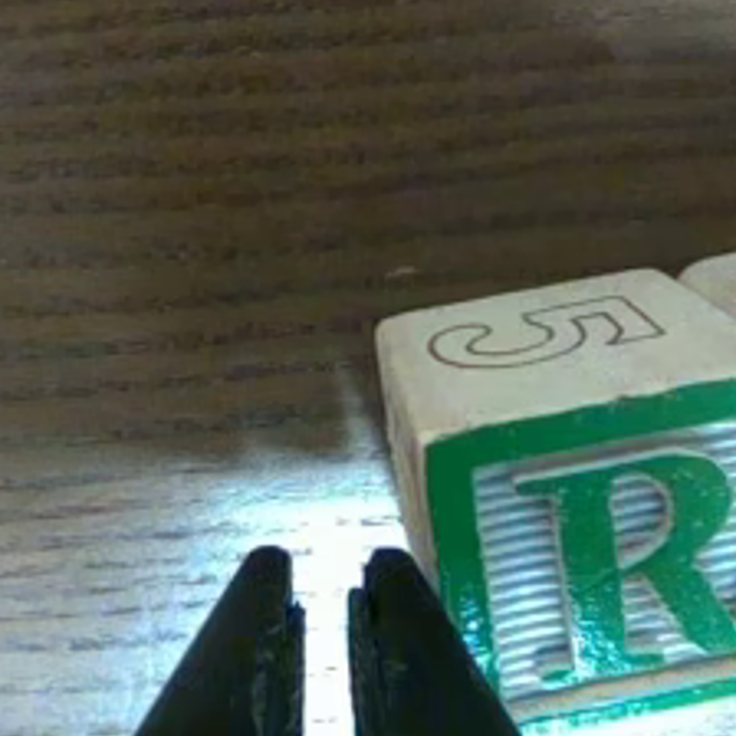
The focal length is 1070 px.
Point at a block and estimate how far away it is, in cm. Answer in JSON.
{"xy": [596, 412], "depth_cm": 7.9}
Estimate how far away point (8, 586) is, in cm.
11.3
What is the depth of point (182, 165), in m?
0.10
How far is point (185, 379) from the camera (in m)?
0.11
